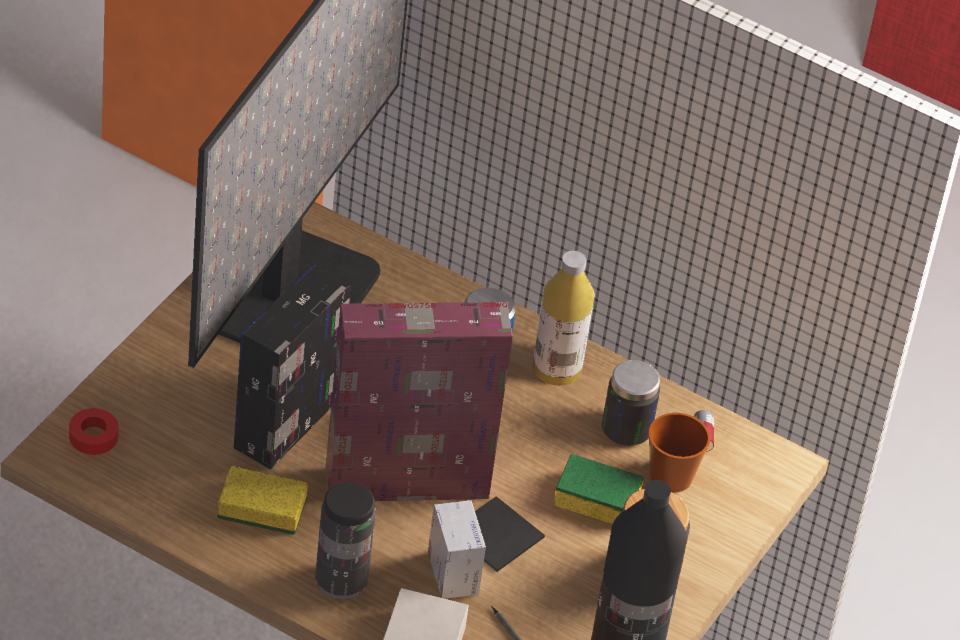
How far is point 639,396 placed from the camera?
4372 millimetres

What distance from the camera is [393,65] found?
4602mm

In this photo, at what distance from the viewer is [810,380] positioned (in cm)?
463.6

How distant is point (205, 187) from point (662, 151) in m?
0.729

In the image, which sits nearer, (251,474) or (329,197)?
(251,474)

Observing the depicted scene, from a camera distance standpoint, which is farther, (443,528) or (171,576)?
(171,576)

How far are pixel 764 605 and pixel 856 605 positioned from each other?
325 mm

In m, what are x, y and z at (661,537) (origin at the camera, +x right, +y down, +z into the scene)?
(0.208, 0.249, 3.994)

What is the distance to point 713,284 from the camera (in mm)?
4626

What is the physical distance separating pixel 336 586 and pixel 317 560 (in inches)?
1.53

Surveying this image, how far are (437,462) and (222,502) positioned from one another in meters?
0.268

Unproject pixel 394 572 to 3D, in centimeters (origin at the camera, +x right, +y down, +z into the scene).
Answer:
(-10.4, 30.8, 426.0)

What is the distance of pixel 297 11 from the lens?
5345 millimetres

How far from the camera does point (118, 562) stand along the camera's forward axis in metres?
5.170

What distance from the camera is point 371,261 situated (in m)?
4.614

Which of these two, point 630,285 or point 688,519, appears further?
point 630,285

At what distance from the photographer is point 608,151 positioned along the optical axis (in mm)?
4582

